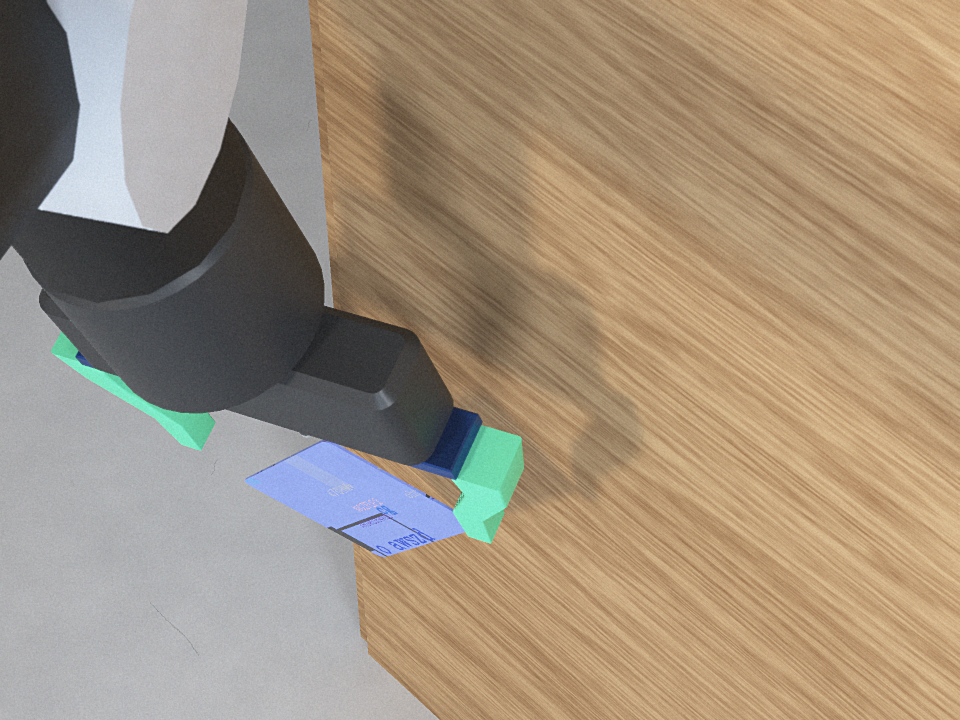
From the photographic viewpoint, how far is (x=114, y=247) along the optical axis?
472 mm

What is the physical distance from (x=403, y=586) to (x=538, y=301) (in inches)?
9.27

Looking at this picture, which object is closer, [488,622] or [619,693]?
[619,693]

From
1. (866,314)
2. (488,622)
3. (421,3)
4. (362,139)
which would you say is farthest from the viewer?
(488,622)

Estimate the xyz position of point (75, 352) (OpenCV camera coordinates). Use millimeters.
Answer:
(-118, -2, 620)

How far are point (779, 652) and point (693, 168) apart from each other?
17.4cm

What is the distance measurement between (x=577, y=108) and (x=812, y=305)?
82mm

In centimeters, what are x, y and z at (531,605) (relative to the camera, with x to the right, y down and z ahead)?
(1.8, 8.6, 74.5)

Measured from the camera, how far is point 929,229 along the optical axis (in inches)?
18.54

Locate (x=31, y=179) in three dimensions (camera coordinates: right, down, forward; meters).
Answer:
(-0.081, -0.033, 0.383)

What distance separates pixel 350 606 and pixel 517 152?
0.375m

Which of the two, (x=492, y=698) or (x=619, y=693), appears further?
(x=492, y=698)

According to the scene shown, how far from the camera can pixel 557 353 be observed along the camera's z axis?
2.065 feet

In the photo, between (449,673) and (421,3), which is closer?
(421,3)

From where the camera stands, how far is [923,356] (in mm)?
498

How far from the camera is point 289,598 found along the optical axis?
0.916m

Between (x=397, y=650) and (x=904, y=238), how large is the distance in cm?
43.7

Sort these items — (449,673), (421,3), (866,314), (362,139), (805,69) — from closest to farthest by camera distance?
1. (805,69)
2. (866,314)
3. (421,3)
4. (362,139)
5. (449,673)

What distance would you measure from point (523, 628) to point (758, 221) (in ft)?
0.925

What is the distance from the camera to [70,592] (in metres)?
0.918

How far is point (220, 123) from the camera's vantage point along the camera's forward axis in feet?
1.543

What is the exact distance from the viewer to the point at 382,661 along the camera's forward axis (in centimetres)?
89.1

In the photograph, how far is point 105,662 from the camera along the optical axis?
0.896 metres
